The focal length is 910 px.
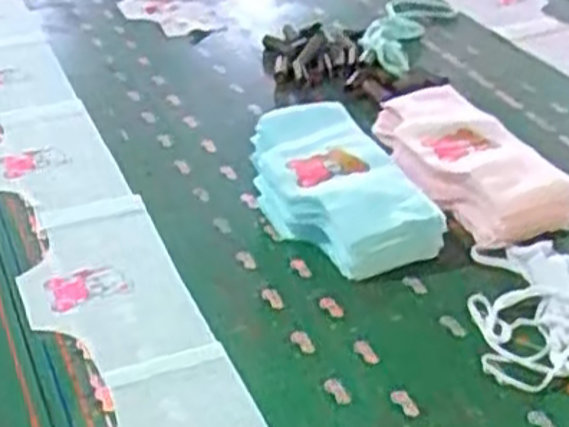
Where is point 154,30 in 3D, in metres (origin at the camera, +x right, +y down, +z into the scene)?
(-0.225, -0.315, 1.583)

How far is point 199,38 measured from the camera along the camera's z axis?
1553 millimetres

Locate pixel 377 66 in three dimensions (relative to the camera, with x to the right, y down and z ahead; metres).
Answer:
(0.141, -0.223, 1.400)

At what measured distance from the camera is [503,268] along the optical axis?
1003mm

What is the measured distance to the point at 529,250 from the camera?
1005 mm

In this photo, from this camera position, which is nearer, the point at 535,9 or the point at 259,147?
the point at 259,147

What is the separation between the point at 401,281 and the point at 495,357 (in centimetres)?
14.5

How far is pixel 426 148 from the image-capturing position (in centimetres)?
112.5

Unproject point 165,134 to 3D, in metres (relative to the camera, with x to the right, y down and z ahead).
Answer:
(-0.166, -0.110, 1.277)

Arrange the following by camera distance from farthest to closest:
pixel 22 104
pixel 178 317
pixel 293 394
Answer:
pixel 22 104 > pixel 178 317 > pixel 293 394

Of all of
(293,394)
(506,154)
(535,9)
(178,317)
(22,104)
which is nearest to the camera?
(293,394)

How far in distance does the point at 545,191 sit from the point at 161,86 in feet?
2.042

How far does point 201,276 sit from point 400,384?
26.4 centimetres

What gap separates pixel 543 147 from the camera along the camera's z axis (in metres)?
1.208

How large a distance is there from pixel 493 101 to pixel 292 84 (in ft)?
0.982

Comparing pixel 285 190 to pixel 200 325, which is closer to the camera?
pixel 200 325

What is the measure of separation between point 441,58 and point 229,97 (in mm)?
356

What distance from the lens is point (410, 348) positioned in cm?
90.6

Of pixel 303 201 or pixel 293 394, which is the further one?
pixel 303 201

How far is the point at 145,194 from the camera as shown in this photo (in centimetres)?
114.5

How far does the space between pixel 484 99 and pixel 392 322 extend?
0.536 m

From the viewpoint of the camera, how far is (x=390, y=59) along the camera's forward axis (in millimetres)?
1427

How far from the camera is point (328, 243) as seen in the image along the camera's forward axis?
1037 millimetres
